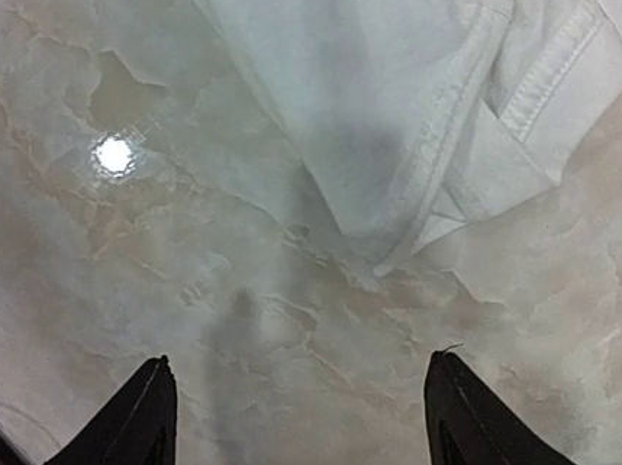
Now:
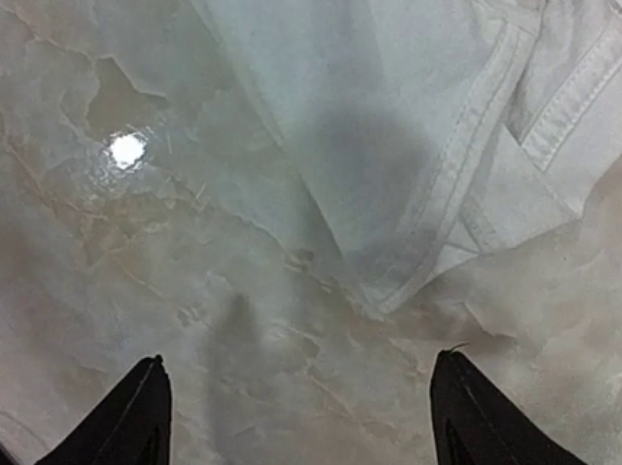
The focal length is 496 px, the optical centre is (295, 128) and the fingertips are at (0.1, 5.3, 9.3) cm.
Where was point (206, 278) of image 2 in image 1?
[207, 258]
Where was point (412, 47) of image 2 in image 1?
[394, 29]
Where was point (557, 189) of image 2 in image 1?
[535, 158]
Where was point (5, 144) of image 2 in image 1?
[8, 138]
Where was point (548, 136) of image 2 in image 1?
[524, 109]
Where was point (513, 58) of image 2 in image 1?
[489, 38]
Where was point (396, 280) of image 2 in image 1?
[388, 251]
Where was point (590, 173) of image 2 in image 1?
[566, 143]
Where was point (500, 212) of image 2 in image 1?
[483, 181]
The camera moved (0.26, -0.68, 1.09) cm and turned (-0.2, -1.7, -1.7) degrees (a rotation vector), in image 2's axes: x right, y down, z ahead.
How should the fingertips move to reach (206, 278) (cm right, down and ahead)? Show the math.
Match in image 1: (207, 258)
Lens distortion: too large to triangulate
Depth by eye ≈ 16.9 cm
Right of the camera ≈ -3.2 cm
Down from the camera ≈ 5.4 cm
From the fingertips = (right, down, depth) - fingertips = (-3.2, 5.4, 16.9) - (0.1, 5.3, 9.3) = (-3.3, 0.1, 7.6) cm
Between the fingers? no
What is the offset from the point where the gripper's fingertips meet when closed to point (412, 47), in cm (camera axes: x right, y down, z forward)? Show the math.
Match in image 1: (394, 29)
Lens distortion: small
With the camera's turn undone = (394, 29) rotated by (0.2, 1.7, 1.7) degrees = (412, 30)
Disparity in y = 30 - 47 = -17 px
Pixels from centre = 30 - 128 = -98 px
Depth = (focal length × move down - pixels from centre × move ahead) / disparity = (496 × (-0.68) - (-98) × 1.09) / (-17) = (-337.28 - (-106.82)) / (-17) = -230.46 / (-17) = 13.6 cm
Right of the camera ≈ 3.3 cm
Down from the camera ≈ -2.3 cm
From the fingertips = (right, down, depth) - fingertips = (3.3, -2.3, 13.6) - (0.1, 5.3, 9.3) = (3.2, -7.6, 4.3) cm
Between the fingers? no
